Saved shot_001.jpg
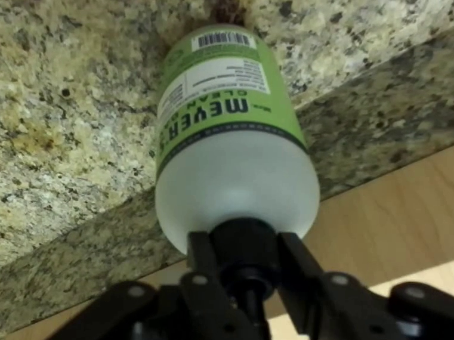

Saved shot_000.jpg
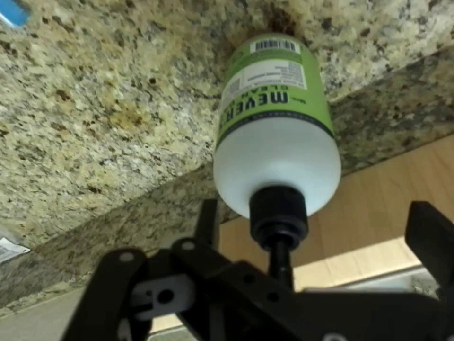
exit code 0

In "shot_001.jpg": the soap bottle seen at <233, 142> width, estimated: 5.9 cm
